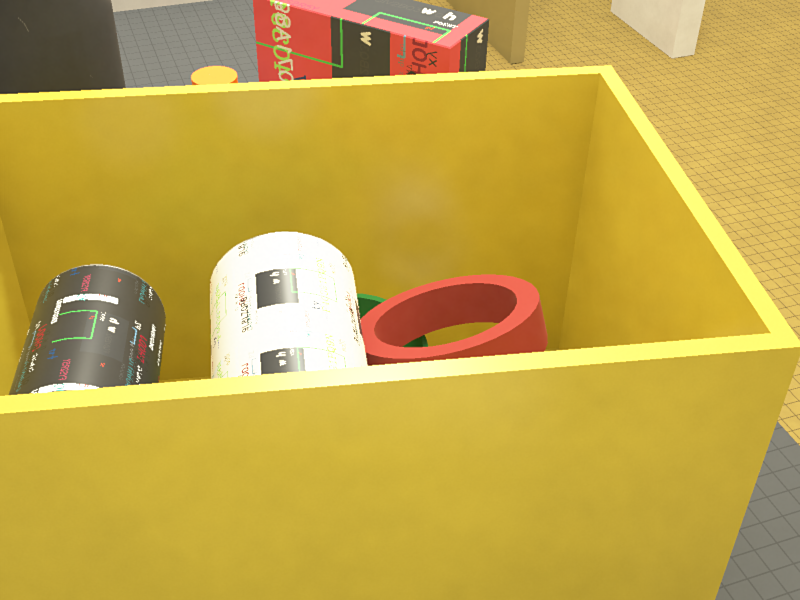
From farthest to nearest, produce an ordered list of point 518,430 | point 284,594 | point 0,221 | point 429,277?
point 429,277, point 0,221, point 284,594, point 518,430

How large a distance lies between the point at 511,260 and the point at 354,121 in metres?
0.15

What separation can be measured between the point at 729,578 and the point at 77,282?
39.8cm

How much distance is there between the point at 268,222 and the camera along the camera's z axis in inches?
25.06

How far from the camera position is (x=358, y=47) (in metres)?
0.68

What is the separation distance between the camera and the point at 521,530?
46.0 centimetres

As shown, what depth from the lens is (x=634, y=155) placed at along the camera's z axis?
55.8 cm

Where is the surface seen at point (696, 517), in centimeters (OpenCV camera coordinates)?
(13.8, 10.1, 47.2)

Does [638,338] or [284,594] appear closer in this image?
[284,594]

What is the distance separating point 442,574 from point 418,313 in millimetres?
151

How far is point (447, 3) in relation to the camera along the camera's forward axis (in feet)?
9.29

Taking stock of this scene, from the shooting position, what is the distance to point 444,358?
48.1 cm

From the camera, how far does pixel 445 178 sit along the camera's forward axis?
0.63m

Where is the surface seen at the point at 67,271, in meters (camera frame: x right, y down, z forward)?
(-0.169, -0.014, 0.515)

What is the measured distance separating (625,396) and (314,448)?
0.13 m

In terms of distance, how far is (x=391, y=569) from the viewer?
0.46m

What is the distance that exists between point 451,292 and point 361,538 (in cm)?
16.5

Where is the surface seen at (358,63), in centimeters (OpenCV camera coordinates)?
(-2.8, -15.9, 68.3)

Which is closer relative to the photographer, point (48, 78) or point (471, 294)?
point (471, 294)

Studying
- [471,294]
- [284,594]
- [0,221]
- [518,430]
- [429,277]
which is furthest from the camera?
[429,277]

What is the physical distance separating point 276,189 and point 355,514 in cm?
25.2

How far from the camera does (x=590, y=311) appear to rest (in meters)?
0.66

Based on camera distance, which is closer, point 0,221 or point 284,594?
point 284,594
